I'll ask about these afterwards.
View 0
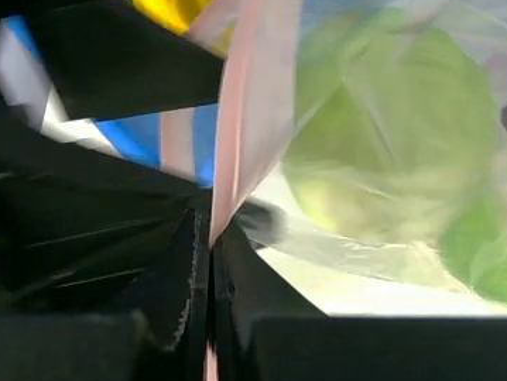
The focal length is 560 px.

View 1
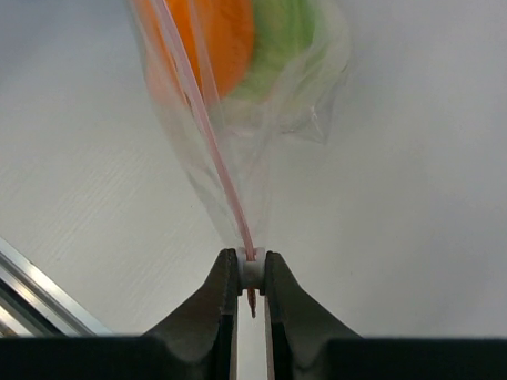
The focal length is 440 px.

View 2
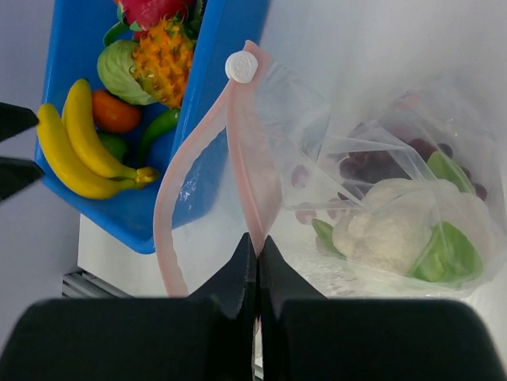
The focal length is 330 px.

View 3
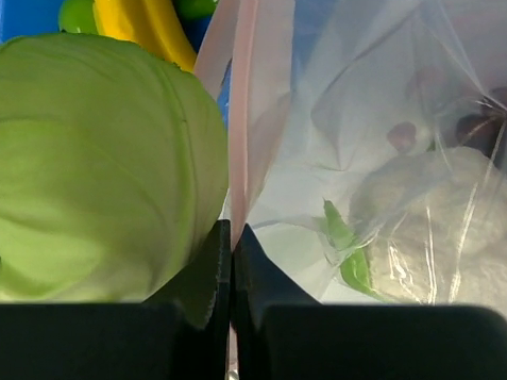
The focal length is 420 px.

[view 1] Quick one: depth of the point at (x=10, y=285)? Looking through the camera, the point at (x=10, y=285) is about 375 mm away.
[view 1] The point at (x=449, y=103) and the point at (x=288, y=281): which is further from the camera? Of the two, the point at (x=449, y=103) and the point at (x=288, y=281), the farther is the point at (x=449, y=103).
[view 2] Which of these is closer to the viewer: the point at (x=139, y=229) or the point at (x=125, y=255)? Comparing the point at (x=139, y=229) with the point at (x=125, y=255), the nearer to the camera is the point at (x=139, y=229).
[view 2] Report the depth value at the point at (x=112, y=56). The scene depth at the point at (x=112, y=56) is 466 mm.
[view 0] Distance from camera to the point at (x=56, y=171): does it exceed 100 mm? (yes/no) Yes
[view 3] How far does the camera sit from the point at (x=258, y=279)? Relative to the camera, the point at (x=258, y=279) sits at a depth of 93 mm.
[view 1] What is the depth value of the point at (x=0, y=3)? The point at (x=0, y=3) sits 399 mm from the camera.
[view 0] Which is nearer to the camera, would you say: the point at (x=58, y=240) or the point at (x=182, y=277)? Of the point at (x=58, y=240) and the point at (x=182, y=277), nearest the camera position is the point at (x=182, y=277).
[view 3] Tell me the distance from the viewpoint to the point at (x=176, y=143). In camera coordinates, the point at (x=176, y=143) has a depth of 126 mm.
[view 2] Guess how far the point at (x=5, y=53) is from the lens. The depth of the point at (x=5, y=53) is 575 mm.
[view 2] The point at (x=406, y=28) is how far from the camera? Seen from the camera, the point at (x=406, y=28) lies at a depth of 349 mm.
